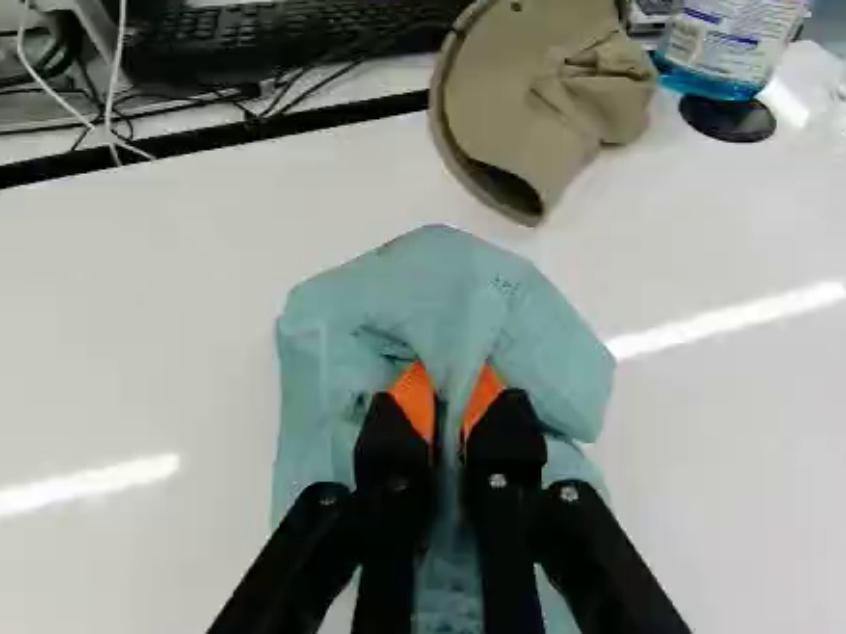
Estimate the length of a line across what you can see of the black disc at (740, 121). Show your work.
Physical size ≈ 8.7 cm
Opposite edges: (682, 116), (774, 124)
Apparent size = √((774 − 682)² + (124 − 116)²) = 92 px
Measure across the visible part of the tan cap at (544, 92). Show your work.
Physical size ≈ 21.8 cm
Opposite edges: (436, 144), (640, 48)
Apparent size = √((640 − 436)² + (144 − 48)²) = 225 px
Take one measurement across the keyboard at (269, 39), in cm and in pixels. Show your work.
Physical size ≈ 31.7 cm
Opposite edges: (125, 52), (449, 25)
Apparent size = √((449 − 125)² + (52 − 25)²) = 325 px
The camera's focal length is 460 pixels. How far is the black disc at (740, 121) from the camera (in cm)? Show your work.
Distance = focal length × physical size ÷ apparent size = 460 × 8.7 ÷ 92 = 43.5 cm
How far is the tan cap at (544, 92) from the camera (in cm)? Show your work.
Distance = focal length × physical size ÷ apparent size = 460 × 21.8 ÷ 225 = 44.6 cm
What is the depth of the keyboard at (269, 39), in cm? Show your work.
Distance = focal length × physical size ÷ apparent size = 460 × 31.7 ÷ 325 = 44.9 cm
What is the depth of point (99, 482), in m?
0.252
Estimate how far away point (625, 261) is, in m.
0.343
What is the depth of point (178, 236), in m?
0.358
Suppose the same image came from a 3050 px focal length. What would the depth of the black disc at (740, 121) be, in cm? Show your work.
Distance = focal length × physical size ÷ apparent size = 3050 × 8.7 ÷ 92 = 288.4 cm
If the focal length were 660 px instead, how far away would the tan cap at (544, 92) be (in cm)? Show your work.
Distance = focal length × physical size ÷ apparent size = 660 × 21.8 ÷ 225 = 63.9 cm
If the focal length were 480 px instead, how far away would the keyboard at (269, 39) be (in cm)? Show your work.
Distance = focal length × physical size ÷ apparent size = 480 × 31.7 ÷ 325 = 46.8 cm
